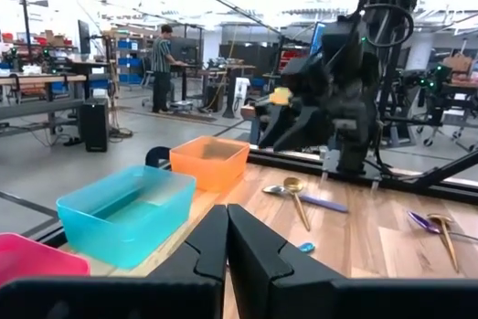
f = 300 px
Query: If something struck the lavender handle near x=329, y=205 on its right as seen in the photo, would the lavender handle move toward the middle or the edge of the frame?
A. the middle
B. the edge
Result: A
Query: Which way, right or left in the camera's view, would the lavender handle move if kicked on the side turned away from the purple spoon near x=422, y=222?
A. right
B. left
Result: A
Query: In the picture, is moving to the teal bin near x=123, y=213 from the centre a move towards or away from the right edge?
A. away from
B. towards
Result: A
Query: If someone pokes the left side of the purple spoon near x=422, y=222 from the camera's perspective, does it slide closer or farther with respect to the gold spoon near x=294, y=184?
A. farther
B. closer
Result: A
